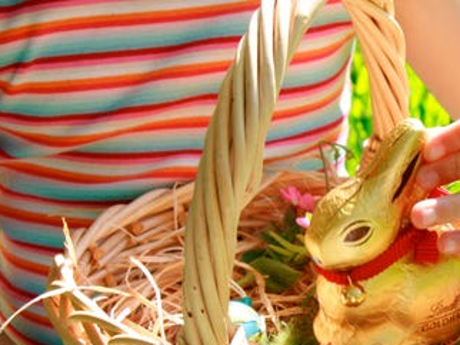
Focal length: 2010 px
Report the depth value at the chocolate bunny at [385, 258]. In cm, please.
121.3cm
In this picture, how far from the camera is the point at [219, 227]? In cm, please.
107.3cm
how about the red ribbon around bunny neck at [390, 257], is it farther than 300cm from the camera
no
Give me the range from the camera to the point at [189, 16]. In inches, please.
51.4in
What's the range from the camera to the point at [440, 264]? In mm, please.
1236mm
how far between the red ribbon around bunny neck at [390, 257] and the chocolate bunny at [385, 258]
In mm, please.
4mm
